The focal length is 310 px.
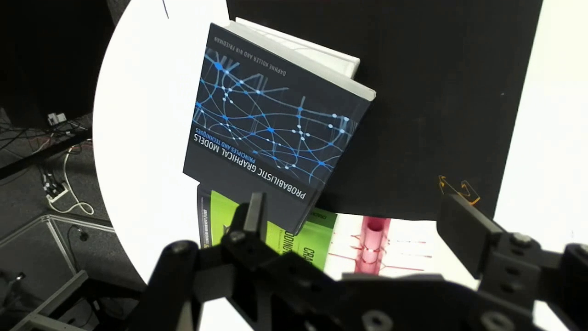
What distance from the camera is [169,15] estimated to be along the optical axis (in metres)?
0.47

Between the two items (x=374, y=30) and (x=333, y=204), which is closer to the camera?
(x=374, y=30)

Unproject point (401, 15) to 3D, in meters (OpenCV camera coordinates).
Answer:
(0.135, -0.180, 0.379)

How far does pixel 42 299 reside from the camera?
9.832 ft

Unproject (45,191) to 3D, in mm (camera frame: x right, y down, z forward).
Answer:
(-1635, 181, 2112)

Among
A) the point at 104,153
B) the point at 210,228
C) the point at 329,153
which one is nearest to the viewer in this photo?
the point at 329,153

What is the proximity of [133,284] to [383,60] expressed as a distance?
101.46 inches

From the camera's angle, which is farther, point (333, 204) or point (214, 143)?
point (333, 204)

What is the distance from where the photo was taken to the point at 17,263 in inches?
110.20

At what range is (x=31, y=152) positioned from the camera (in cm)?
200.9

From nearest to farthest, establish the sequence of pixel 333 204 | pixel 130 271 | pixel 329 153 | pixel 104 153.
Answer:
pixel 329 153, pixel 333 204, pixel 104 153, pixel 130 271

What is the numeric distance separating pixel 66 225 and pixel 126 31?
2312mm

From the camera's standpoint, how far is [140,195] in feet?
2.27

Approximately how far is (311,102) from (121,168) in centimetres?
49.3

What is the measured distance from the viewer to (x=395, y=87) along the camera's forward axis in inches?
16.48

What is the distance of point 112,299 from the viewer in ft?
8.09

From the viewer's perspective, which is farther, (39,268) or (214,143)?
(39,268)

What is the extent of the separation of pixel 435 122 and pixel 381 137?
7.4cm

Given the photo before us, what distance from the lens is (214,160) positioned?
471mm

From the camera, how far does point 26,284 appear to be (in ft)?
9.63

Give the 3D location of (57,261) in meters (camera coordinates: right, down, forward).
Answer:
(-1.879, 0.783, 2.547)

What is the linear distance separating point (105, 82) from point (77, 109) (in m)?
0.81

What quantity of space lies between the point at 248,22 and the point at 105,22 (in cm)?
113.0
